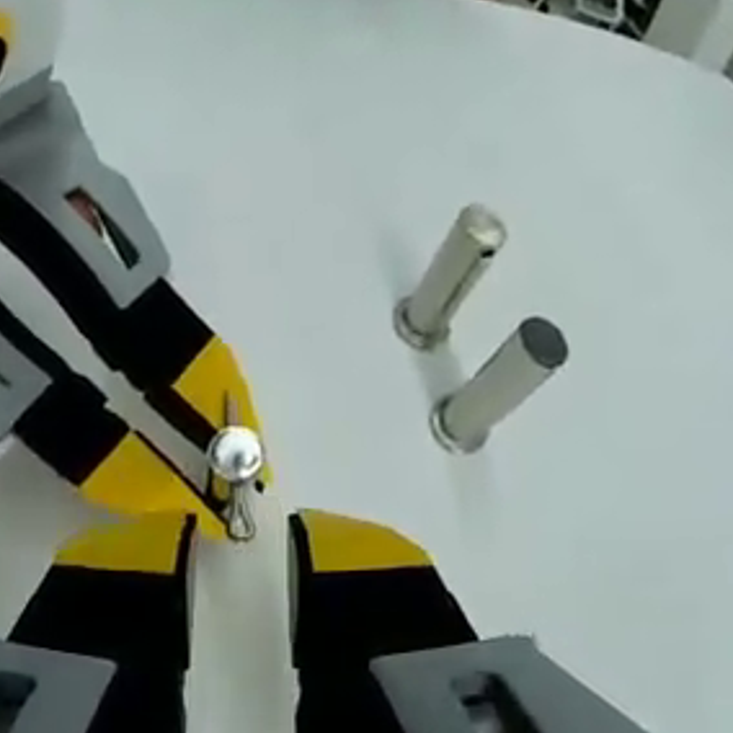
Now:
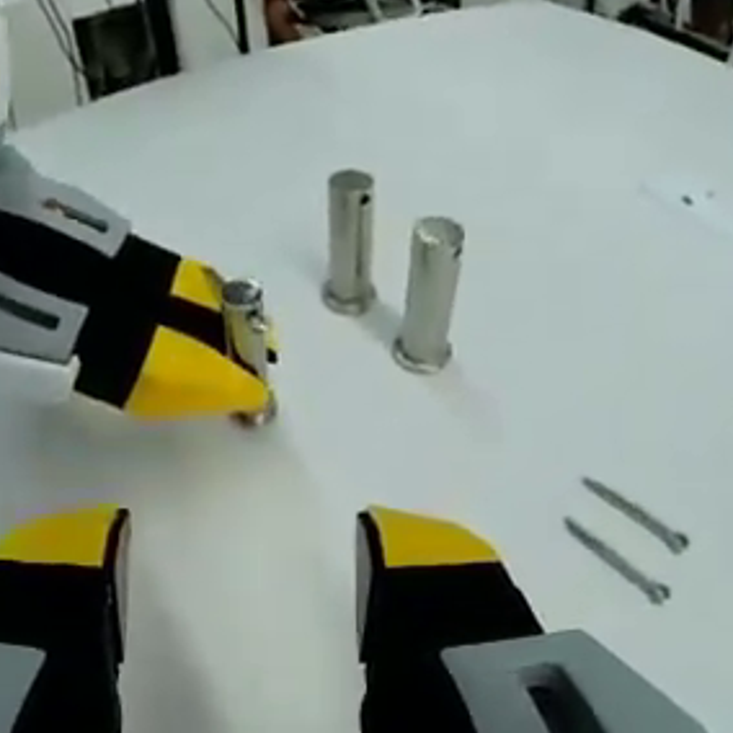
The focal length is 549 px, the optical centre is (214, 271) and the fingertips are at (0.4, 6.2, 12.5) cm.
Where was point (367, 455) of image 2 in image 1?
[352, 494]
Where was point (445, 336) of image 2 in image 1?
[489, 426]
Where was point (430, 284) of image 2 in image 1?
[510, 376]
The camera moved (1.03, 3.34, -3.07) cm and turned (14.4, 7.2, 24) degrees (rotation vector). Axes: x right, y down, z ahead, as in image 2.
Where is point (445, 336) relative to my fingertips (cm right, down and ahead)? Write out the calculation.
Same point in image 1: (489, 426)
Lens distortion: noticeable, but triangulation still works here
Corrected for the turn = (489, 426) rotated by (-14.4, -7.2, -24) degrees = (494, 451)
Parallax in y = 451 − 336 = 115 px
Pixels from centre = 451 − 271 = 180 px
Depth = (focal length × move down − pixels from centre × move ahead) / parallax = (549 × 3.34 − 180 × (-3.07)) / 115 = (1833.66 − (-552.6)) / 115 = 2386.26 / 115 = 20.8 cm
Right of the camera ≈ 9.3 cm
Down from the camera ≈ 2.6 cm
From the fingertips = (right, down, depth) − fingertips = (9.3, 2.6, 20.8) − (0.4, 6.2, 12.5) = (8.9, -3.6, 8.3) cm
Would closing now pinch that exact spot? no
